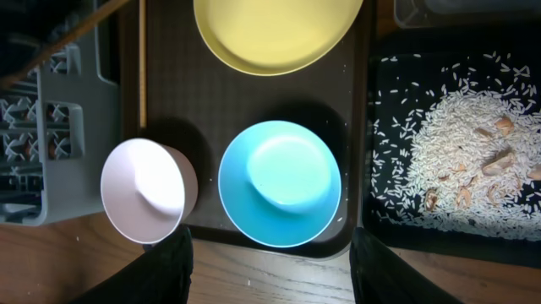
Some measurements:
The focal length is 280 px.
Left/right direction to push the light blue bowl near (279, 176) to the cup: left.
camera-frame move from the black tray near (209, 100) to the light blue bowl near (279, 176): 8.3 cm to the right, 8.7 cm down and 2.8 cm back
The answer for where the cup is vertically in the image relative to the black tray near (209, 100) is down.
